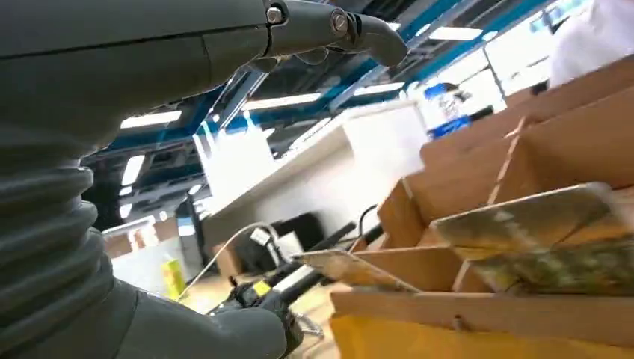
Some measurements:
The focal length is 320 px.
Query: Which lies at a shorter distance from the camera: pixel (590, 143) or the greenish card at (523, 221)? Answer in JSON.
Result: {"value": "greenish card at (523, 221)"}
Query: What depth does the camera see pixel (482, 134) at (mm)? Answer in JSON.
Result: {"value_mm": 253}
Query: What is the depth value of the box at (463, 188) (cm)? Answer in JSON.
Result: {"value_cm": 25.0}
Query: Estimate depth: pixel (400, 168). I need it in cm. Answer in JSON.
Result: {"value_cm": 57.0}
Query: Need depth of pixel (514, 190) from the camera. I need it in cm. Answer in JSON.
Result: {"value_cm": 18.2}
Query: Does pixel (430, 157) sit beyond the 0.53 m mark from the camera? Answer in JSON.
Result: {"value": false}
